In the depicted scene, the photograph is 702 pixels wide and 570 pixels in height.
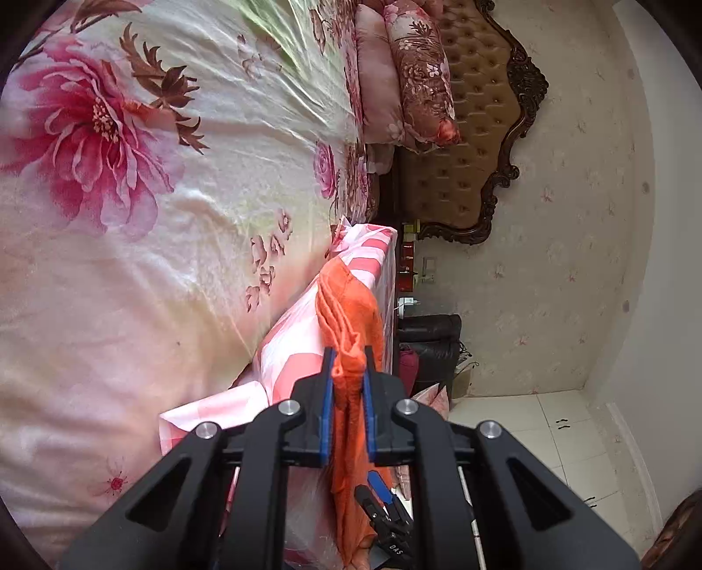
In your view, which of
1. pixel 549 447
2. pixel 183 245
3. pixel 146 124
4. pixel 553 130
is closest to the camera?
pixel 146 124

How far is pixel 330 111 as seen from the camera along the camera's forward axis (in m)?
0.483

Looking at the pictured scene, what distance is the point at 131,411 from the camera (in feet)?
0.402

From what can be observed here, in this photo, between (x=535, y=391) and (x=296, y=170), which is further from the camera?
(x=535, y=391)

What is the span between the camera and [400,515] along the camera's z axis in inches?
10.74

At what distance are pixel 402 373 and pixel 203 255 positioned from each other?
1.320 m

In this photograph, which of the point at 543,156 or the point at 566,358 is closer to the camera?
the point at 543,156

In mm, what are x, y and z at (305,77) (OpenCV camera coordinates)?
(-72, -350, 342)

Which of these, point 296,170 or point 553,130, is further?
point 553,130

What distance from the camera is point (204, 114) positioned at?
0.171m

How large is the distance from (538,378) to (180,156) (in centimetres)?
257.7

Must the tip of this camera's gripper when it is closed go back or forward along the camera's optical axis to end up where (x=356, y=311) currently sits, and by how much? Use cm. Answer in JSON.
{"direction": "forward", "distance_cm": 9.5}

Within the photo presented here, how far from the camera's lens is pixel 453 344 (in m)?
1.577

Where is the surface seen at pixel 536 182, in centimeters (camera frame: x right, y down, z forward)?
(116.8, -66.9, 129.6)

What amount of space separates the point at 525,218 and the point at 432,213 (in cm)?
63.9

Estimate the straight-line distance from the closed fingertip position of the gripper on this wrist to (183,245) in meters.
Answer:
0.154

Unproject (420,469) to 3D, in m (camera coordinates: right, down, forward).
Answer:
(0.017, 0.044, 0.054)

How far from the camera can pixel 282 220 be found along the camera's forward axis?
1.140 feet

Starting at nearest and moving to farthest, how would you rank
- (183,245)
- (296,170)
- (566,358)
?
(183,245), (296,170), (566,358)

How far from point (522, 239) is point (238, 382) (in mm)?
1770

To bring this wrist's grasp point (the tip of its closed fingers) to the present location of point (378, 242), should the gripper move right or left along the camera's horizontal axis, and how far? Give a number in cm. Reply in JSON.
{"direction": "right", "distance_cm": 4.9}

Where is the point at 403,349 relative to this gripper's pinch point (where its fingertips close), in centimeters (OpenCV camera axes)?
(29.7, 29.7, 131.7)

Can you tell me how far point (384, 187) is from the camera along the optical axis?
4.696ft

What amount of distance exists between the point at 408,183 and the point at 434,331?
883 millimetres

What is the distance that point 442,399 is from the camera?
56.27 inches

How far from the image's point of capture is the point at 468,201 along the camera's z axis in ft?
4.543

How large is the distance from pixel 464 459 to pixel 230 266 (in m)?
0.246
